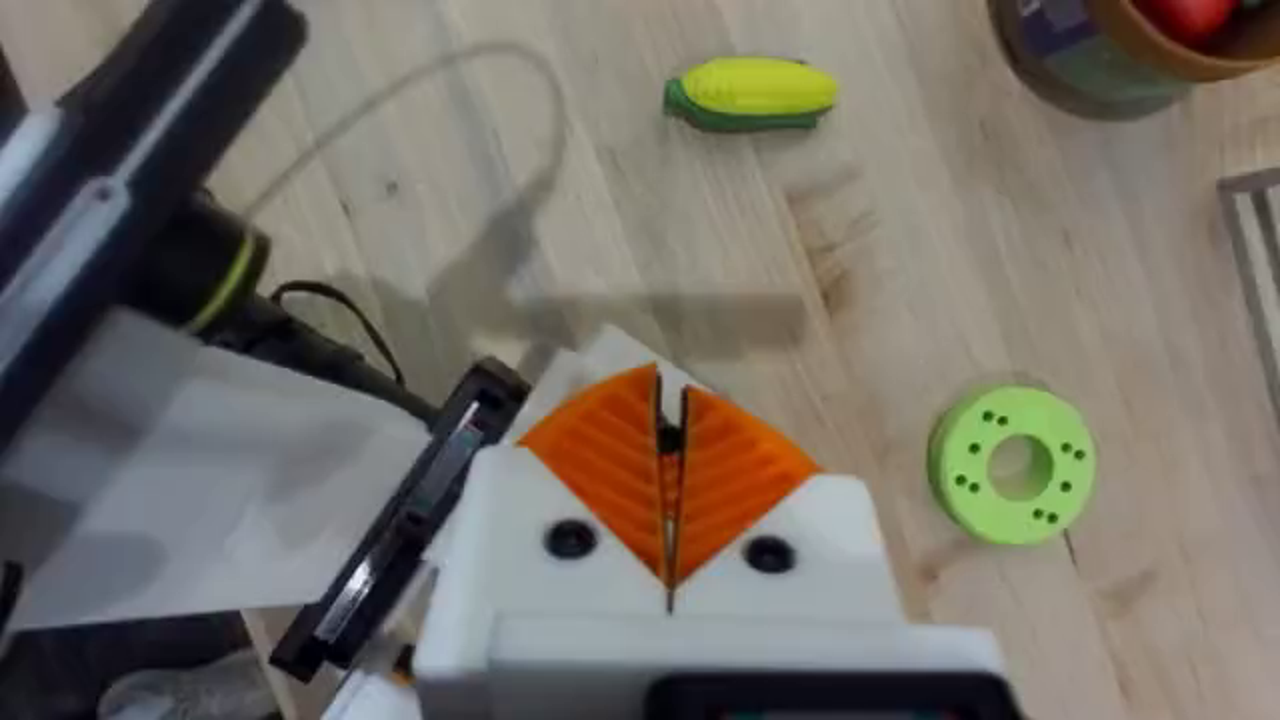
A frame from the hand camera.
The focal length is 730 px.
[INFO] the bucket at pixel (1073, 73) → the yellow vegetable at pixel (751, 91) length (cm): 17
[INFO] the yellow vegetable grasp width (cm): 4
[INFO] the yellow vegetable real-world length (cm): 9
